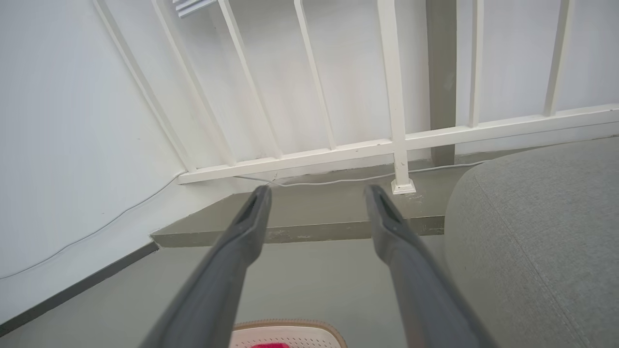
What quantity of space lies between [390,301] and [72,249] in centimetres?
109.2

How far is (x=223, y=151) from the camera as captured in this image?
84.2 cm

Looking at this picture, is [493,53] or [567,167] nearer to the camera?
[567,167]

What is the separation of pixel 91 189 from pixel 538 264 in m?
1.152

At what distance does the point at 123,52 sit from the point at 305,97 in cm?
61.8

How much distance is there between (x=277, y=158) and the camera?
2.667 ft

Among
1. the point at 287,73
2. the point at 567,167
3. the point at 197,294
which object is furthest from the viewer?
the point at 287,73

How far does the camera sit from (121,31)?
0.708 metres

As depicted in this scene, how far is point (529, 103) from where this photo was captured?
73.8cm

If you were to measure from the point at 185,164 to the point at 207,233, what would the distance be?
10.97 inches

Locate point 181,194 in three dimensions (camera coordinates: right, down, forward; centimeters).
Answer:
(-52.9, 8.4, 97.3)

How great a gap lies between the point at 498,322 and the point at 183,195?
1036mm

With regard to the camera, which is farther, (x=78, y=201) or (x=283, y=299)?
(x=78, y=201)

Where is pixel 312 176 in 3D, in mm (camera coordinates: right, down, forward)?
(17, 11, 1037)

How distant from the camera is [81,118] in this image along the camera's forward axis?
72.8 centimetres

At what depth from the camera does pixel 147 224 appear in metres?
0.937

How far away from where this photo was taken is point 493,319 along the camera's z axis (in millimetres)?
266

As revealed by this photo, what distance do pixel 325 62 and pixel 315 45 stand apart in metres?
0.066

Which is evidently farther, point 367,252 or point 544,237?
point 367,252

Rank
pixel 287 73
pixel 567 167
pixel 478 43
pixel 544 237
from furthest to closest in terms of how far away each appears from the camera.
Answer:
pixel 287 73
pixel 478 43
pixel 567 167
pixel 544 237

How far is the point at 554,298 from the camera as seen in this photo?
202 millimetres

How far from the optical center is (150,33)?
75.5cm

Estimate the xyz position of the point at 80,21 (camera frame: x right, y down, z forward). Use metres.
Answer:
(-0.683, -0.457, 0.657)
